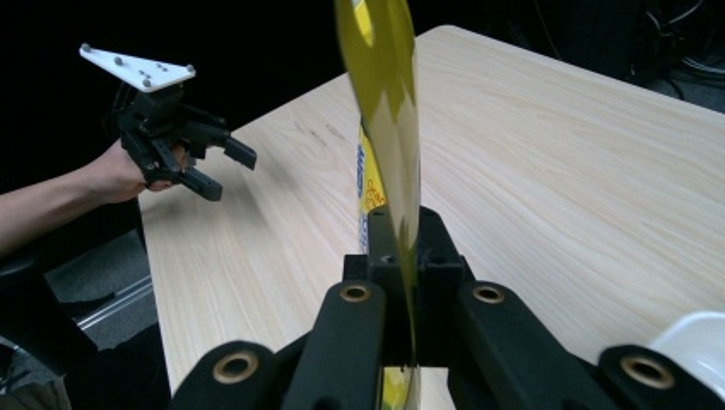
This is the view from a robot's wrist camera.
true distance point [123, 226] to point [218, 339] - 45 inches
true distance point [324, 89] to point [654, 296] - 21 inches
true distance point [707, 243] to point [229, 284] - 17 inches
